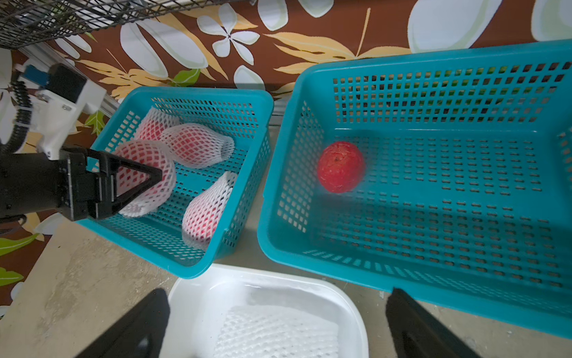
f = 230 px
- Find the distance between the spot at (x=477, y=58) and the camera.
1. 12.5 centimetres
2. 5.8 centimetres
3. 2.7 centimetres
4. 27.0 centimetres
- 4
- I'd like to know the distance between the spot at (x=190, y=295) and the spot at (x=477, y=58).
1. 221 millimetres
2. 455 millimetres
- 2
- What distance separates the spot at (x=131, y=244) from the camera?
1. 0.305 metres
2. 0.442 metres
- 1
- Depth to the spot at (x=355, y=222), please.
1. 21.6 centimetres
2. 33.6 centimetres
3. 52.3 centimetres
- 2
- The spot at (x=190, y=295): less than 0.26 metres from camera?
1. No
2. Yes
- 1
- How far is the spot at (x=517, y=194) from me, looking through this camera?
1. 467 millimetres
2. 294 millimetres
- 2
